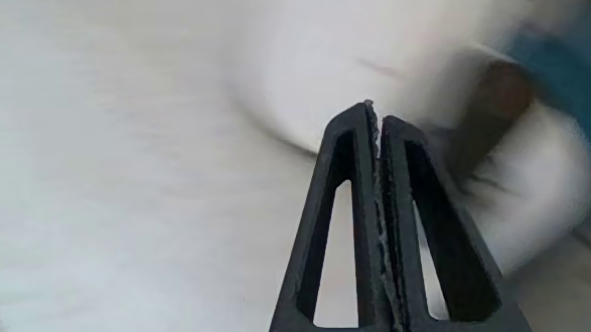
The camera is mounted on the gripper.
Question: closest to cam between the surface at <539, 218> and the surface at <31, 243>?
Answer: the surface at <31, 243>

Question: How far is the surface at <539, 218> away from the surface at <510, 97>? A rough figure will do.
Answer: 18 centimetres

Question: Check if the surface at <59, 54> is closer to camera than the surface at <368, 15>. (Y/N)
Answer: N

